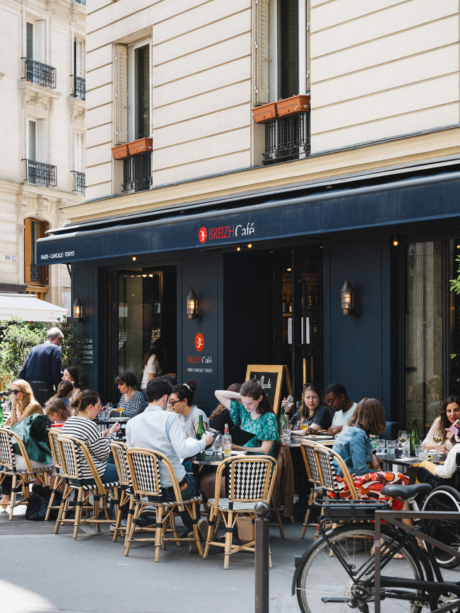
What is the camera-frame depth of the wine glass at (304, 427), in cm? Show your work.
Opposite edges: (304, 417), (303, 435)
Physical size parallel to the image plane ≈ 21.5 cm
Size in the image = √((304 − 303)² + (435 − 417)²) = 18 px
Focal length ≈ 760 px
Distance = focal length × physical size / size in the image = 760 × 21.5 / 18 = 907.8 cm
